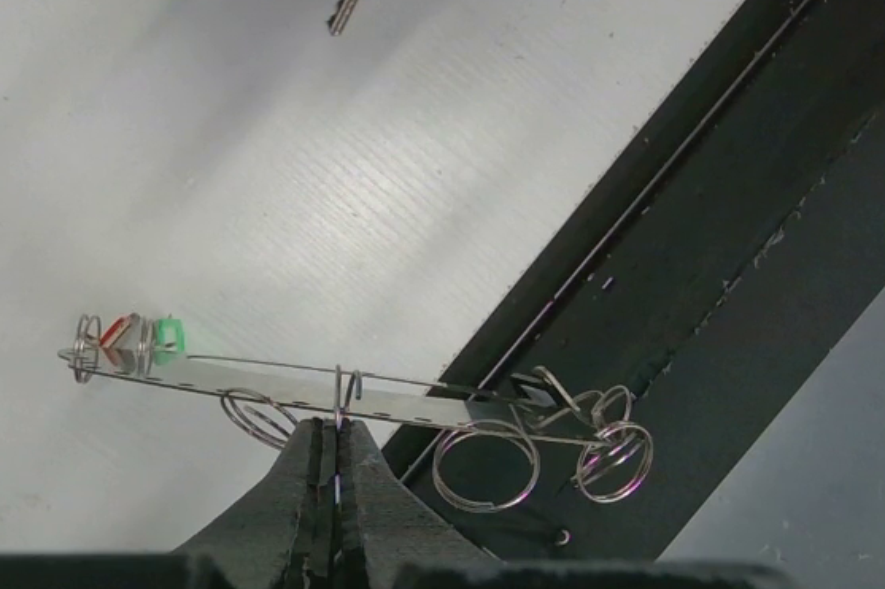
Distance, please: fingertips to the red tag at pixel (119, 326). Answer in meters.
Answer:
approx. 0.200 meters
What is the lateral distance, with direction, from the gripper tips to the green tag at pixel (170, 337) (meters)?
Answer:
left by 0.081 meters
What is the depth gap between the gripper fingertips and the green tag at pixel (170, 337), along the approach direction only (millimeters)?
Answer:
approx. 128 millimeters
